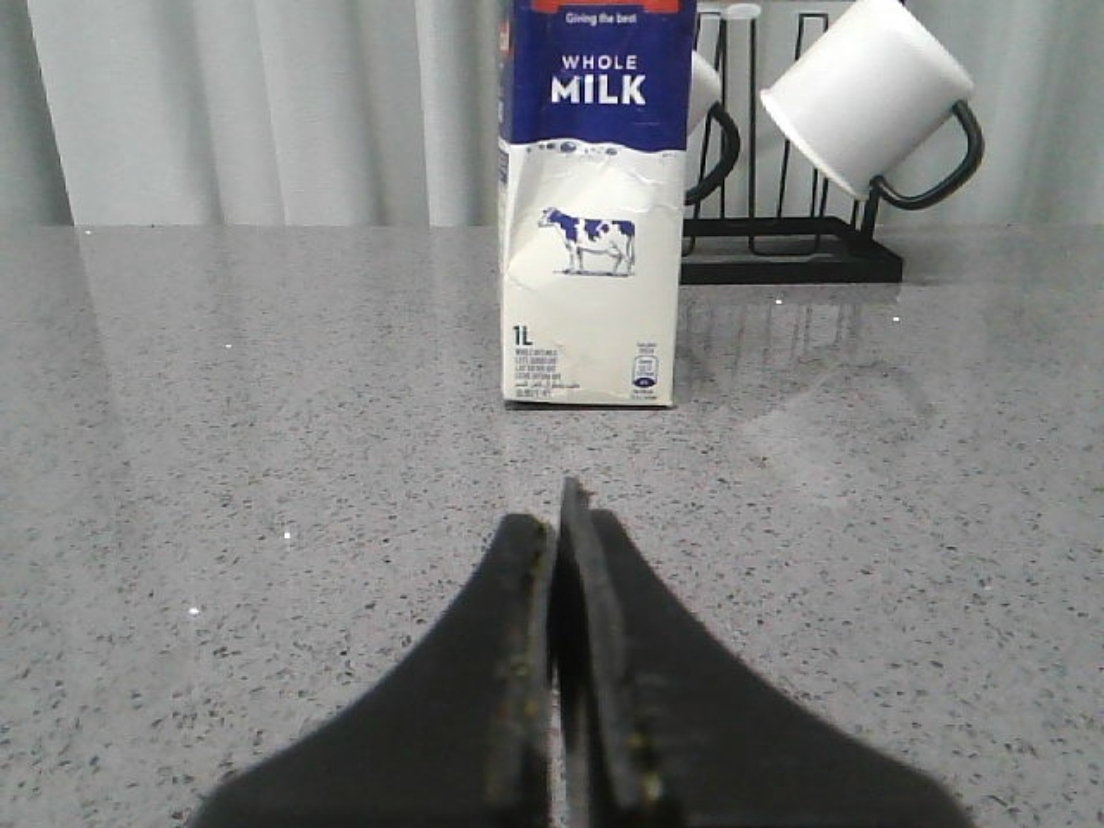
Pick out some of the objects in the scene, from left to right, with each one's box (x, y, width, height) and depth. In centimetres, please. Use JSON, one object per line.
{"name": "milk carton", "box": [499, 0, 196, 405], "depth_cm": 31.9}
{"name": "black dish rack", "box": [681, 3, 223, 282], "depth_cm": 63.4}
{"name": "white mug", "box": [685, 50, 57, 155], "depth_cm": 47.8}
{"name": "white mug", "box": [761, 0, 222, 209], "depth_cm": 46.9}

